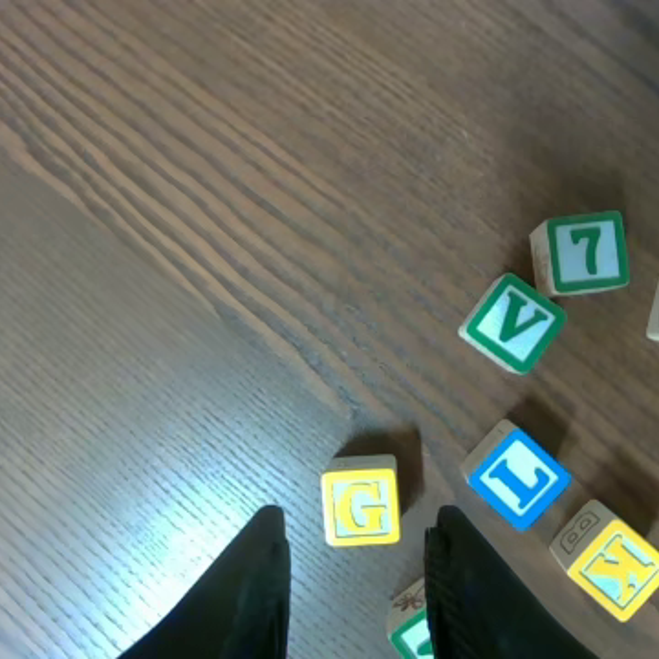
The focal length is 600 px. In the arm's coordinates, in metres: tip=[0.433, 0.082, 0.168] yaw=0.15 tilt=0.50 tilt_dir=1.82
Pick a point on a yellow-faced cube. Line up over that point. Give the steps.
Yellow-faced cube: pixel (357, 482)
Going straight down, the gripper lands at: (369, 421)
Gap right in the picture ≈ -0.004 m
Gap up in the picture ≈ -0.022 m
Picture right, in the arm's axes = (cos(yaw), sin(yaw)) = (cos(0.15), sin(0.15)) = (0.989, 0.149)
Picture up, in the arm's axes = (-sin(yaw), cos(yaw)) = (-0.149, 0.989)
Move = gap right × picture right + gap up × picture up = -0.004 × (0.989, 0.149) + (-0.022) × (-0.149, 0.989) = (-0.001, -0.022) m
Goal = tip + move = (0.433, 0.082) + (-0.001, -0.022) = (0.432, 0.060) m
Length of the move = √((-0.001)² + (-0.022)²) = 0.022 m
Already lined up (within 0.02 m)? 0.022 ≥ 0.02, so no
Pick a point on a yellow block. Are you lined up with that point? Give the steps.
Yellow block: pixel (623, 568)
Going straight down, the gripper lands at: (369, 421)
Gap right in the picture ≈ 0.100 m
Gap up in the picture ≈ -0.053 m
Picture right, in the arm's axes = (cos(yaw), sin(yaw)) = (cos(0.15), sin(0.15)) = (0.989, 0.149)
Picture up, in the arm's axes = (-sin(yaw), cos(yaw)) = (-0.149, 0.989)
Move = gap right × picture right + gap up × picture up = 0.100 × (0.989, 0.149) + (-0.053) × (-0.149, 0.989) = (0.107, -0.038) m
Goal = tip + move = (0.433, 0.082) + (0.107, -0.038) = (0.540, 0.044) m
Length of the move = √(0.107² + (-0.038)²) = 0.114 m
Lined up (within 0.02 m)? 0.114 ≥ 0.02, so no
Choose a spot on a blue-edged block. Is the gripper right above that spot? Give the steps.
Blue-edged block: pixel (517, 476)
Going straight down, the gripper lands at: (369, 421)
Gap right in the picture ≈ 0.059 m
Gap up in the picture ≈ -0.017 m
Picture right, in the arm's axes = (cos(yaw), sin(yaw)) = (cos(0.15), sin(0.15)) = (0.989, 0.149)
Picture up, in the arm's axes = (-sin(yaw), cos(yaw)) = (-0.149, 0.989)
Move = gap right × picture right + gap up × picture up = 0.059 × (0.989, 0.149) + (-0.017) × (-0.149, 0.989) = (0.061, -0.008) m
Goal = tip + move = (0.433, 0.082) + (0.061, -0.008) = (0.494, 0.074) m
Length of the move = √(0.061² + (-0.008)²) = 0.062 m
Lined up (within 0.02 m)? 0.062 ≥ 0.02, so no
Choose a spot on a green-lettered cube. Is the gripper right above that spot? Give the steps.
Green-lettered cube: pixel (517, 319)
Going straight down, the gripper lands at: (369, 421)
Gap right in the picture ≈ 0.058 m
Gap up in the picture ≈ 0.045 m
Picture right, in the arm's axes = (cos(yaw), sin(yaw)) = (cos(0.15), sin(0.15)) = (0.989, 0.149)
Picture up, in the arm's axes = (-sin(yaw), cos(yaw)) = (-0.149, 0.989)
Move = gap right × picture right + gap up × picture up = 0.058 × (0.989, 0.149) + 0.045 × (-0.149, 0.989) = (0.051, 0.053) m
Goal = tip + move = (0.433, 0.082) + (0.051, 0.053) = (0.484, 0.135) m
Length of the move = √(0.051² + 0.053²) = 0.074 m
Lined up (within 0.02 m)? 0.074 ≥ 0.02, so no
